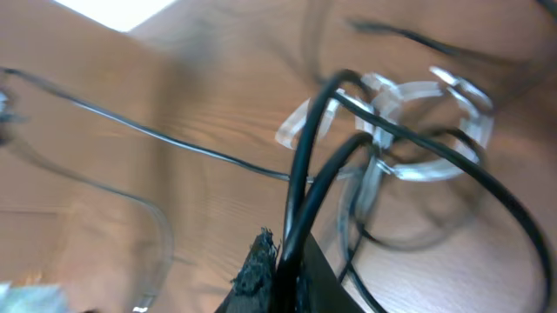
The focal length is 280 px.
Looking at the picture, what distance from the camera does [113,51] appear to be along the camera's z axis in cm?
91.4

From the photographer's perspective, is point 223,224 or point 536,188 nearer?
point 536,188

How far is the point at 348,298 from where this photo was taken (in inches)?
2.30

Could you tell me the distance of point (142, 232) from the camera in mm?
530

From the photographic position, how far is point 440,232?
0.213m

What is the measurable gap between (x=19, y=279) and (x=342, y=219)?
1.000 meters

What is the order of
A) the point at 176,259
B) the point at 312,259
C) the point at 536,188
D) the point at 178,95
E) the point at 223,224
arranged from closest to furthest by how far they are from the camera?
the point at 312,259
the point at 536,188
the point at 223,224
the point at 176,259
the point at 178,95

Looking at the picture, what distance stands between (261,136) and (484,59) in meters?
0.241

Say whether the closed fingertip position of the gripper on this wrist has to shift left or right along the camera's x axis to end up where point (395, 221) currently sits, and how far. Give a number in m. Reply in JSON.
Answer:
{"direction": "right", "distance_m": 0.101}

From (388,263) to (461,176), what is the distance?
3.52 inches

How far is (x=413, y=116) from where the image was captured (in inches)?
9.63

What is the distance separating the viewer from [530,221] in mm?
177

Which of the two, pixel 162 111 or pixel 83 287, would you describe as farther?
pixel 83 287

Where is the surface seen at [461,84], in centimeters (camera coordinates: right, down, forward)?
(14.9, -5.7, 22.5)

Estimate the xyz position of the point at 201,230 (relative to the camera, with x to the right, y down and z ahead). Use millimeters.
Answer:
(-108, 111, 411)

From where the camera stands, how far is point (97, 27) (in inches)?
34.59

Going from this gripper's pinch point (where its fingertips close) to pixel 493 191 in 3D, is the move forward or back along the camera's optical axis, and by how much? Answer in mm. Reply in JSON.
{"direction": "forward", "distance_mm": 97}

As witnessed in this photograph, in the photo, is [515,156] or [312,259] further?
[515,156]

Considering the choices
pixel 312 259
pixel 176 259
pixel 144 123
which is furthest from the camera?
pixel 144 123

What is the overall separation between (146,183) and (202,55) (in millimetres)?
275

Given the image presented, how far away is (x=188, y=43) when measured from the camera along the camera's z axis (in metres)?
0.571

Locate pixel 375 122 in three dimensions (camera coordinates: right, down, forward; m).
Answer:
(0.091, -0.030, 0.259)

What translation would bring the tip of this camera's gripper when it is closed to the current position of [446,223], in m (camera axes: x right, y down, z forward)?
(0.129, 0.017, 0.117)

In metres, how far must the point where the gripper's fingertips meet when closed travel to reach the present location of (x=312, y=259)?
0.026

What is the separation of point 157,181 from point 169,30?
0.363m

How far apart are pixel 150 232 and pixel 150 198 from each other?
64 millimetres

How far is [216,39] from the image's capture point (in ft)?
1.647
